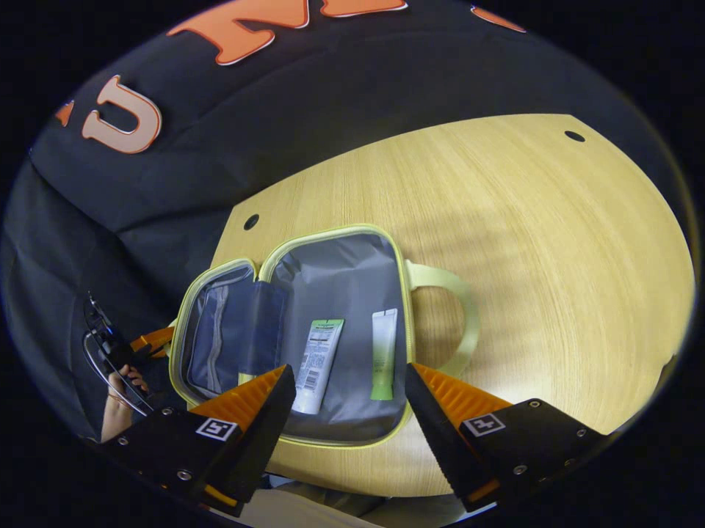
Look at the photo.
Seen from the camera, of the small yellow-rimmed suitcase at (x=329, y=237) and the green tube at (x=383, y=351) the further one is the small yellow-rimmed suitcase.
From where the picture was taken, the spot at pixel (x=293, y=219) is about 488 millimetres away.
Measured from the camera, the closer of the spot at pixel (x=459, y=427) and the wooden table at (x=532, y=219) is the spot at pixel (x=459, y=427).
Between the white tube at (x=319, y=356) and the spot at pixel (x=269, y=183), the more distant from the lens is the spot at pixel (x=269, y=183).
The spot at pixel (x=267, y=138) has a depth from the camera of 439 millimetres.
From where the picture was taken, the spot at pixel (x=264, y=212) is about 564 millimetres away.
